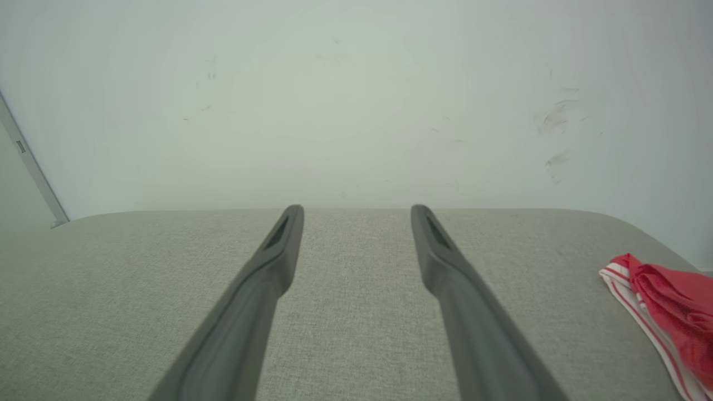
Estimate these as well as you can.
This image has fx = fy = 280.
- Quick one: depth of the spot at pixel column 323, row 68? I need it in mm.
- ~567 millimeters
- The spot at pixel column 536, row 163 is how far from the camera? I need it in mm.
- ~579 millimeters
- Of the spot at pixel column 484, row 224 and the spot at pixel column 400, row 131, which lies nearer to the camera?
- The spot at pixel column 484, row 224
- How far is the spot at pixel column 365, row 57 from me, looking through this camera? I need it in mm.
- ~547 millimeters
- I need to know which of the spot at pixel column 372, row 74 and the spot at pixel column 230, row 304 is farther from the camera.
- The spot at pixel column 372, row 74
